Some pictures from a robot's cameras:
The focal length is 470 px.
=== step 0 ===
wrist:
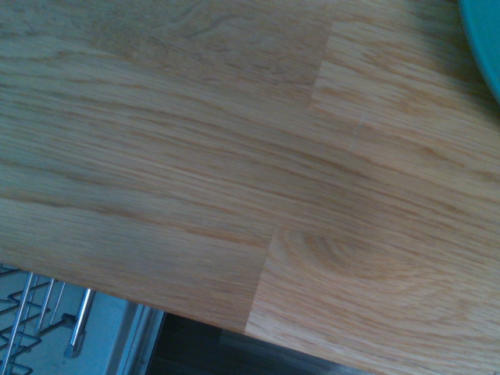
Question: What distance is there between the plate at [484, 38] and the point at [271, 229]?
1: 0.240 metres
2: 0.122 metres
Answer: 2

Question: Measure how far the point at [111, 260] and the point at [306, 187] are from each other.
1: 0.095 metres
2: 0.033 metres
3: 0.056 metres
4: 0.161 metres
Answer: 1

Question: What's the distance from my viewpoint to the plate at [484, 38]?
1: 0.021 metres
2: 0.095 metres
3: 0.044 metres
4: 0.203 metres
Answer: 4

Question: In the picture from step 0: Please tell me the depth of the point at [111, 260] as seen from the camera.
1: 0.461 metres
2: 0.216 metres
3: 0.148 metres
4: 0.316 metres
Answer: 2

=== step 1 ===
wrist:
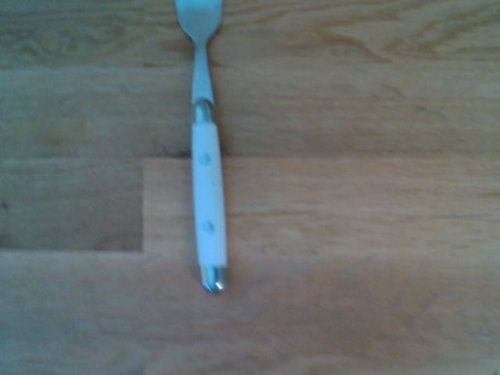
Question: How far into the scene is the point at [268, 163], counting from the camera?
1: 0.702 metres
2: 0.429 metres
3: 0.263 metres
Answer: 3

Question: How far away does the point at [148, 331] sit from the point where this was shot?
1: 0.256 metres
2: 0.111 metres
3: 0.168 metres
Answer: 1

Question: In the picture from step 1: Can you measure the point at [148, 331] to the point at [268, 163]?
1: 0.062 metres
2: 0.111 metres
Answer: 2

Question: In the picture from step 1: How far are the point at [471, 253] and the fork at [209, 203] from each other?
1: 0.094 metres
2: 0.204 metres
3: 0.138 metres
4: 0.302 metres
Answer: 3

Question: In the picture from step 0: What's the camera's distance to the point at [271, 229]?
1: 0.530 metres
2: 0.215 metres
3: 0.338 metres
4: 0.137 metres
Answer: 2

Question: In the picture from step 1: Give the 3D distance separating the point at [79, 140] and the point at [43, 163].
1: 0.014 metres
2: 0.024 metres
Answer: 2

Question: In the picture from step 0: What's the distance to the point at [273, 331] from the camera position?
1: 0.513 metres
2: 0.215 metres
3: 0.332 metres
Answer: 2

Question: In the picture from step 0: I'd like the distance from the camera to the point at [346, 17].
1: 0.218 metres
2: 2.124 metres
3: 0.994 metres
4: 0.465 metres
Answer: 1

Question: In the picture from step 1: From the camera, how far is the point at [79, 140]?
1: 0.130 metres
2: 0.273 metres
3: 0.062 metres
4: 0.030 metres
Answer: 2

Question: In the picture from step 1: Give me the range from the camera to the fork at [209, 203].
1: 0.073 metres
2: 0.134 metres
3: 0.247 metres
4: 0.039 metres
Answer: 3

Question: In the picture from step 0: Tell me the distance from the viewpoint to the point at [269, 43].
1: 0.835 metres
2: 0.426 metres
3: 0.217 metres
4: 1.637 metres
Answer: 3

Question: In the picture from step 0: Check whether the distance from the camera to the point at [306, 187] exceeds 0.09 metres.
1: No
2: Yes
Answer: 2

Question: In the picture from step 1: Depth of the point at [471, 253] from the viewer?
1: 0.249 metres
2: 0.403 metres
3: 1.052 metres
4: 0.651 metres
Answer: 1

